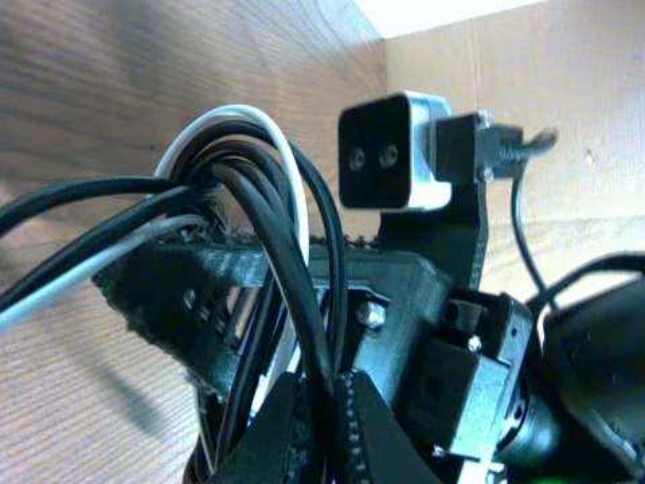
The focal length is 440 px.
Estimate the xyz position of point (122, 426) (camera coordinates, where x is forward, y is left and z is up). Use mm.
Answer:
(249, 115, -106)

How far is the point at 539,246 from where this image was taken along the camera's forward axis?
855 millimetres

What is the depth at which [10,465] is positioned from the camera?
0.192 metres

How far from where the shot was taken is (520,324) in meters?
0.123

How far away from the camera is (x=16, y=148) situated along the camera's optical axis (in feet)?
0.663

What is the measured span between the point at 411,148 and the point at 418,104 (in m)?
0.015

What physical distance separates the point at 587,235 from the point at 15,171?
89.8cm

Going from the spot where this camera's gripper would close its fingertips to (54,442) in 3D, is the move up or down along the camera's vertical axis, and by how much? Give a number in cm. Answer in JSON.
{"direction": "down", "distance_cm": 6.4}

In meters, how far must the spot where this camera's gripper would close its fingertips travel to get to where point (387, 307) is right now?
0.033

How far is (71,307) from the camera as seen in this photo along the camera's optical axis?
8.84 inches

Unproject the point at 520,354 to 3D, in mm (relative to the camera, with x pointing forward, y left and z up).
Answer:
(123, -56, -32)

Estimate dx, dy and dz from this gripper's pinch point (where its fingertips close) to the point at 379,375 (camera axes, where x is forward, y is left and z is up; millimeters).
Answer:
(23, -16, -2)

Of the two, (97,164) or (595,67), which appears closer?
(97,164)

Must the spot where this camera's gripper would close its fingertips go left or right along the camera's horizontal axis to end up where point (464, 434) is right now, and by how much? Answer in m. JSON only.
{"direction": "right", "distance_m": 0.038}

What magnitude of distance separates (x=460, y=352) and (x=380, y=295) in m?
0.028

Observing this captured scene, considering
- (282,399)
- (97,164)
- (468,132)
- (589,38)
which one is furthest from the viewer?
(589,38)

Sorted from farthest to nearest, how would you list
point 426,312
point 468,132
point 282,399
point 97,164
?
point 97,164, point 468,132, point 426,312, point 282,399

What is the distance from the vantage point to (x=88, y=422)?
22.9 cm

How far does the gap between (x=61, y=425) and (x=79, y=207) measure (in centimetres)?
11.0

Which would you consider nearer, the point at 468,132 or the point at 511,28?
the point at 468,132

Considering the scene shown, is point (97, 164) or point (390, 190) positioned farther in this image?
point (97, 164)

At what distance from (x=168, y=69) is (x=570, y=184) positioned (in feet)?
2.556

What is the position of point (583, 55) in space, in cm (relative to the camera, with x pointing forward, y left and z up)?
(78.7, -47.7, 34.0)

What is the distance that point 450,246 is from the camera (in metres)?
0.157

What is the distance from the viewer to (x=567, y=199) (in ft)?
2.716

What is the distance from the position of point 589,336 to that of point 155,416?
0.802 feet

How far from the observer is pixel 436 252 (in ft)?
0.526
